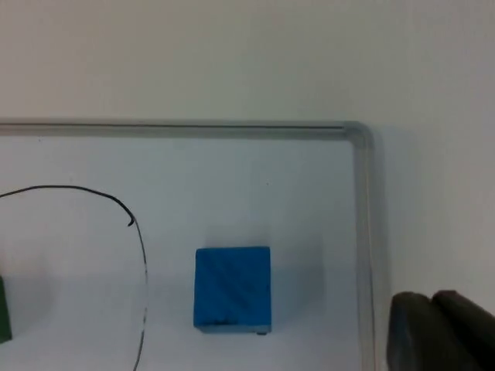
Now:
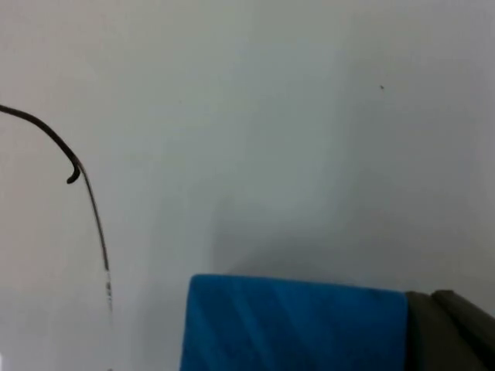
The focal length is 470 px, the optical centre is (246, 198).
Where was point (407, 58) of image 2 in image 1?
[280, 171]
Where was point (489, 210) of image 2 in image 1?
[313, 234]
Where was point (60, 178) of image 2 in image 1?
[124, 223]
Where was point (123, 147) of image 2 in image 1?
[153, 209]
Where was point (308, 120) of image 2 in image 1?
[237, 197]
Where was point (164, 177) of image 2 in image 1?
[172, 222]
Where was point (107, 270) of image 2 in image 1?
[145, 264]
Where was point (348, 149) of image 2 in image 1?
[254, 209]
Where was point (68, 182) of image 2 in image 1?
[128, 225]
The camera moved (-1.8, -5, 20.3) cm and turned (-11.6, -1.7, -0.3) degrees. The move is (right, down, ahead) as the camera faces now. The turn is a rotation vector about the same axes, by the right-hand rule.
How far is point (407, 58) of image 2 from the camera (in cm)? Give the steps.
Same point in image 1: (280, 171)
Lens distortion: small
Corrected for the turn = (280, 171) rotated by (11.6, 1.7, 0.3) degrees = (296, 73)
Parallax in x = 296 − 407 = -111 px
Pixels from centre = 296 − 246 = 50 px
Depth = (focal length × move right − pixels from centre × move ahead) ÷ parallax = (470 × (-1.8) − 50 × 20.3) ÷ (-111) = (-846 − 1015) ÷ (-111) = -1861 ÷ (-111) = 16.8 cm
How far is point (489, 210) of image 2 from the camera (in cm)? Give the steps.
Same point in image 1: (313, 234)
Lens distortion: small
Corrected for the turn = (313, 234) rotated by (11.6, 1.7, 0.3) degrees = (328, 139)
Parallax in x = 328 − 489 = -161 px
Pixels from centre = 328 − 246 = 82 px
Depth = (focal length × move right − pixels from centre × move ahead) ÷ parallax = (470 × (-1.8) − 82 × 20.3) ÷ (-161) = (-846 − 1664.6) ÷ (-161) = -2510.6 ÷ (-161) = 15.6 cm
